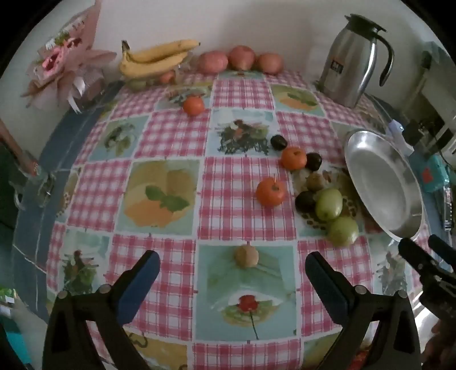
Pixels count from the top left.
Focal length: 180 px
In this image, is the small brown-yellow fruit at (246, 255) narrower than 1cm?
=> no
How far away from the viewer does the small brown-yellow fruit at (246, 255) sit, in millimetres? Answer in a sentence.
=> The camera sees the small brown-yellow fruit at (246, 255) at a depth of 178mm.
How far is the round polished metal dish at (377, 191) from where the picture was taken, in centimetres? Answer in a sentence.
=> The z-distance from the camera to the round polished metal dish at (377, 191) is 23.3cm.
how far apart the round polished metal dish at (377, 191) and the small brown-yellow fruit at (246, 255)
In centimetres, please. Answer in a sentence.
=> The 3D distance between the round polished metal dish at (377, 191) and the small brown-yellow fruit at (246, 255) comes to 26.4cm.
